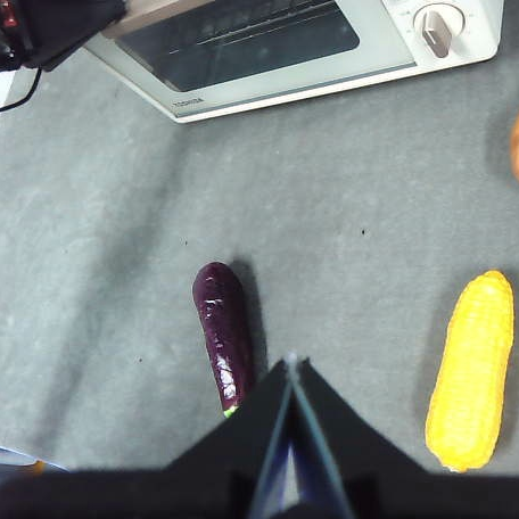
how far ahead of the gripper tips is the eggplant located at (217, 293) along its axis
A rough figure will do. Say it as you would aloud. Thirty-one centimetres.
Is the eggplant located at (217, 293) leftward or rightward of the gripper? Left.
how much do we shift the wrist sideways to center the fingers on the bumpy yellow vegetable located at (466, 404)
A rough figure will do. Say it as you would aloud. Eleven centimetres to the right.
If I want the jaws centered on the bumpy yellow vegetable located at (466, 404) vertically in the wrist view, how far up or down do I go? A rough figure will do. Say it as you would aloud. Twelve centimetres down.
